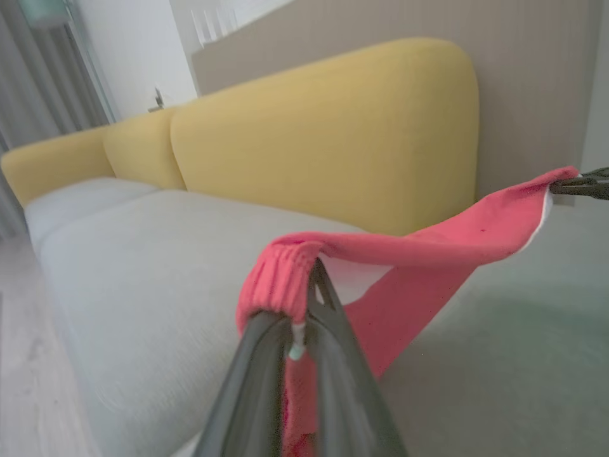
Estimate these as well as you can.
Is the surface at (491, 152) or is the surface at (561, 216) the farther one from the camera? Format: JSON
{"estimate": "surface at (491, 152)"}
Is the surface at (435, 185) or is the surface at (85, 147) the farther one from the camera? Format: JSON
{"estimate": "surface at (85, 147)"}
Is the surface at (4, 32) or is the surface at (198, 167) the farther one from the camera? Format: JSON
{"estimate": "surface at (4, 32)"}
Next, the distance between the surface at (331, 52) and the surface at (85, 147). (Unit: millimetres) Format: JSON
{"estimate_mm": 1938}
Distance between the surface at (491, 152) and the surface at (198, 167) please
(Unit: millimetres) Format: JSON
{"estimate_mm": 987}
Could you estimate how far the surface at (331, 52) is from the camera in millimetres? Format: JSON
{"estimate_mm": 970}
